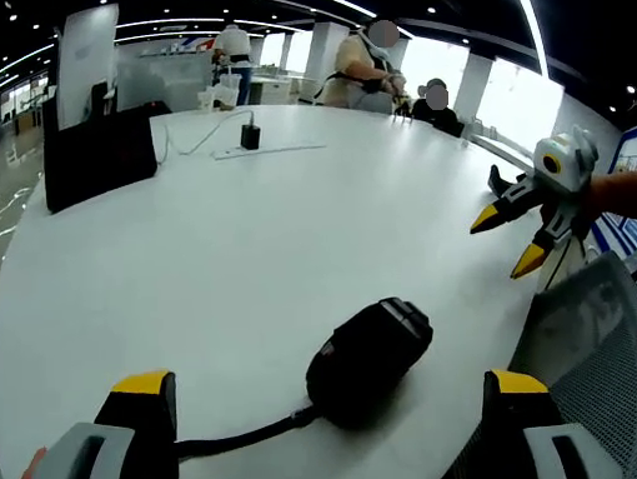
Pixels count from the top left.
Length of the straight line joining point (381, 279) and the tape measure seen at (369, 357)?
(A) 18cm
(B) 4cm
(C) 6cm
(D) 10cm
A
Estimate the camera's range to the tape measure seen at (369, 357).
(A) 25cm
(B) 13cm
B
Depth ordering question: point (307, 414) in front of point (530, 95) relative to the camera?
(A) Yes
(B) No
A
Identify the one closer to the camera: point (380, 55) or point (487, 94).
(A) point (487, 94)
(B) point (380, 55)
B
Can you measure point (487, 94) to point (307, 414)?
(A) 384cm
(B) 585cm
B
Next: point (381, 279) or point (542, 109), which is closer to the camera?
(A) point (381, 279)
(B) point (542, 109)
A
